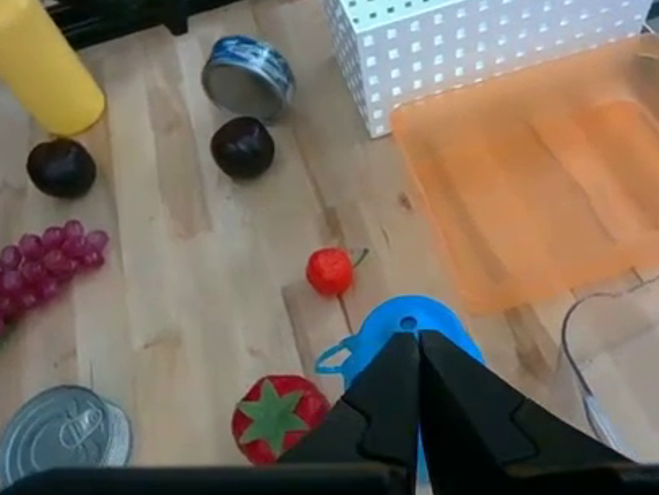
To place the tomato at (283, 409) at the white perforated tray at (430, 36), would a person move it down or up in the picture?
Answer:
up
If I nudge the gripper to the left, will it move away from the white perforated tray at (430, 36)? Yes or no?
Answer:
Yes
Is 21 centimeters of forward travel enough to carry the fingertips beyond the point where they line up with the white perforated tray at (430, 36)? Yes or no?
Answer:
No
If the robot picked up the orange tray at (593, 169) and carried it over to the white perforated tray at (430, 36), would it move up or down in the image?
Answer:
up
I need the white perforated tray at (430, 36) at the tomato at (283, 409). Do I move it left or right in the picture?
Answer:
left
Which way along the left-right axis of the frame is the orange tray at (593, 169) from the hand?
Answer:
right
